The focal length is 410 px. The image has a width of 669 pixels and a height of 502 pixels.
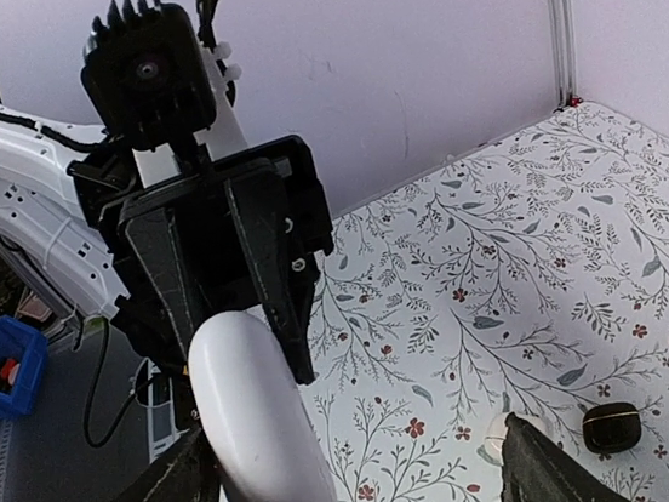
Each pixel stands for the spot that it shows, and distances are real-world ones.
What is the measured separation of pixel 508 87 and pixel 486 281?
0.42m

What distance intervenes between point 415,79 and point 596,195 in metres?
0.33

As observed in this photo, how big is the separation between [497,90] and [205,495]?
0.74 meters

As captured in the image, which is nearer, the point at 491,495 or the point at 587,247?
the point at 491,495

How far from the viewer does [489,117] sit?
0.69 metres

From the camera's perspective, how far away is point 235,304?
0.606 ft

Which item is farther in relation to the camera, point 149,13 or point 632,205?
point 632,205

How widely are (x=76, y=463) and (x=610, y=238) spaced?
75.4cm

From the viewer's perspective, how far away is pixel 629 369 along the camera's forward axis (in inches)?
12.39

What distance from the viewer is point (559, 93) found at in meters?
0.70

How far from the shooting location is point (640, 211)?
1.416 ft

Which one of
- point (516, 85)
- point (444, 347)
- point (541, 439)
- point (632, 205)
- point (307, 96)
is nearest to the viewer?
point (541, 439)

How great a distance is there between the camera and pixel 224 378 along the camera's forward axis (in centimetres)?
9.5

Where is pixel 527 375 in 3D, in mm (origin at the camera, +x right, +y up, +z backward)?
(185, -121, -357)

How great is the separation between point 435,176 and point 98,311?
50.4 cm

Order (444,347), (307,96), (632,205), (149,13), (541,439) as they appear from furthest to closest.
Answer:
(307,96)
(632,205)
(444,347)
(149,13)
(541,439)

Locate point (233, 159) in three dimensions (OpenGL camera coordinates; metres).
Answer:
(-0.044, 0.039, -0.171)

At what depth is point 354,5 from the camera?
515mm

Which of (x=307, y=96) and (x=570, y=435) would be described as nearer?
(x=570, y=435)

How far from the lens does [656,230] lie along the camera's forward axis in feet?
1.32

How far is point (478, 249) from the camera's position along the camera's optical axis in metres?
0.49

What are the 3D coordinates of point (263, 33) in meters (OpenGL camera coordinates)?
(-0.099, 0.295, -0.506)

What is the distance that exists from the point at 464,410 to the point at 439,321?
109 millimetres
